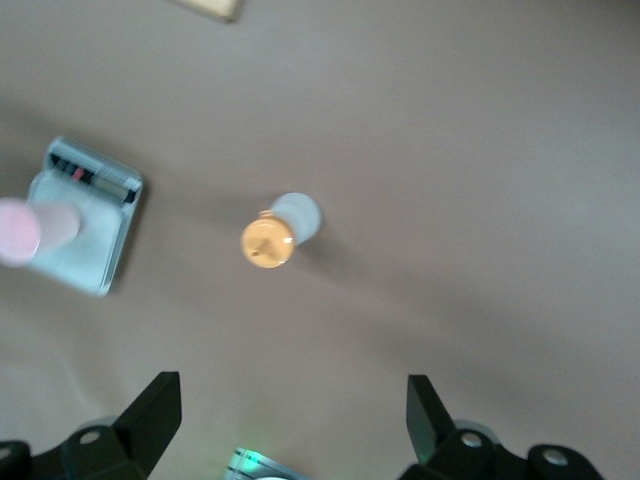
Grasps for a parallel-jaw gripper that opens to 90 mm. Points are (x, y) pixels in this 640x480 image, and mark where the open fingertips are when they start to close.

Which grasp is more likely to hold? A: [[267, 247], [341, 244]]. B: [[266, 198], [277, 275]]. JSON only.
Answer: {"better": "B", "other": "finger_hits_object"}

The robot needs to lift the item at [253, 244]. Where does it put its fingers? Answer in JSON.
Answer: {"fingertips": [[253, 209], [300, 259]]}

